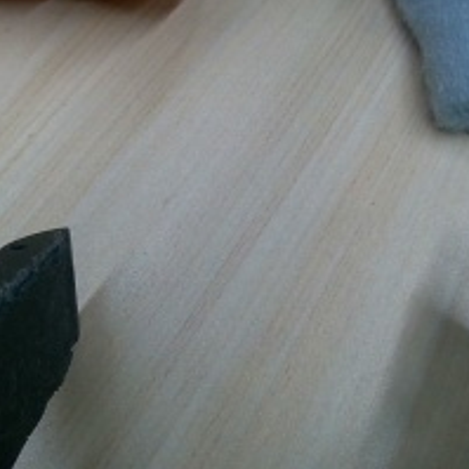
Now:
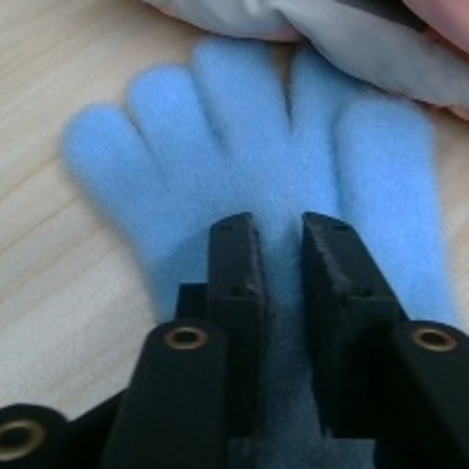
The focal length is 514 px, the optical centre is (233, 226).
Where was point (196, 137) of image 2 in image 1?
out of view
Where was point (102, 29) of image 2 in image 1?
out of view
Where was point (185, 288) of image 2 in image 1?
on the gripper
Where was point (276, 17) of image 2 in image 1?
out of view
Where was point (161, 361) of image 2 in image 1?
on the gripper
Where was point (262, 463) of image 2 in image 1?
out of view
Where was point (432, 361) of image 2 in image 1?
on the gripper
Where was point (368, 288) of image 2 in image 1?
on the gripper
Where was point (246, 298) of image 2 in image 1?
on the gripper
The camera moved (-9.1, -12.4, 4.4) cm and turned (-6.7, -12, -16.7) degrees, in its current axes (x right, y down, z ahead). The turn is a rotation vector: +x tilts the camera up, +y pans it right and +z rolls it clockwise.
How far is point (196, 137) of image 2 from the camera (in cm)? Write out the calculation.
Same point in image 1: out of view, so can't triangulate
Depth ≈ 11.5 cm
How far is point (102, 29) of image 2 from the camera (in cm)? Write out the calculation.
Same point in image 1: out of view, so can't triangulate
Depth ≈ 14.8 cm
